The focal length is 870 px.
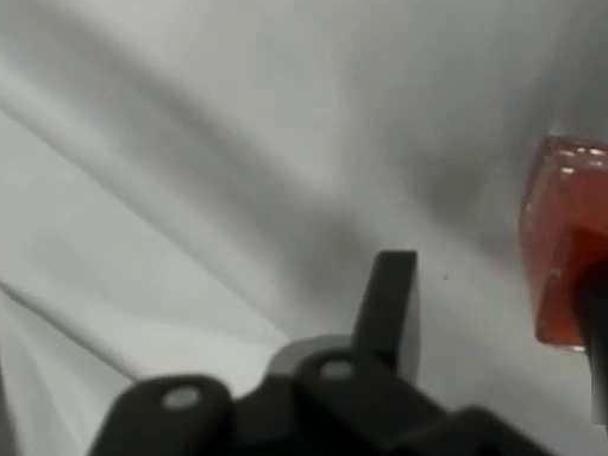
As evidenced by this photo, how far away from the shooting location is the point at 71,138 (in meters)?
0.18

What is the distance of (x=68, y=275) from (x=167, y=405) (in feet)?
0.35

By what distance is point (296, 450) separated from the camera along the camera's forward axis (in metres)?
0.12

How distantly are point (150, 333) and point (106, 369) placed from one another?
1.4 centimetres

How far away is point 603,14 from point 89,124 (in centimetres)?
10.6

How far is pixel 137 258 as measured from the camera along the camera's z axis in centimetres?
20.9

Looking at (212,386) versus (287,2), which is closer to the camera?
(212,386)

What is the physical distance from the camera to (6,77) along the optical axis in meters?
0.18

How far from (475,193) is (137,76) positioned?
7.6cm

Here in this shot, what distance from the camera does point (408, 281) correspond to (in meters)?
0.14

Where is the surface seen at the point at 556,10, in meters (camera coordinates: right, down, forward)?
(0.052, -0.045, 0.174)

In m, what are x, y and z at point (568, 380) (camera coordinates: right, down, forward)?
(0.065, 0.038, 0.210)

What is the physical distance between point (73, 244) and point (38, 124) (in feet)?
0.12

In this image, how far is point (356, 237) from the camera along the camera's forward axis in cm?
20.1

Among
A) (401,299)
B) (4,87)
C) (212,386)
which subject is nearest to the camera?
(212,386)

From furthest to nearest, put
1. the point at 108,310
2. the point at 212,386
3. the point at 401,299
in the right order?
the point at 108,310
the point at 401,299
the point at 212,386

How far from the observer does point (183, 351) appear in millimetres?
218

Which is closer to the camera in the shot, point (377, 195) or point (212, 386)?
point (212, 386)

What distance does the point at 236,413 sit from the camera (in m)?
0.12

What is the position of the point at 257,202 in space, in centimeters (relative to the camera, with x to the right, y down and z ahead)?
(-0.9, -0.5, 19.1)

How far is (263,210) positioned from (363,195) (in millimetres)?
23

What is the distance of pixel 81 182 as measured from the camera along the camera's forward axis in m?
0.20
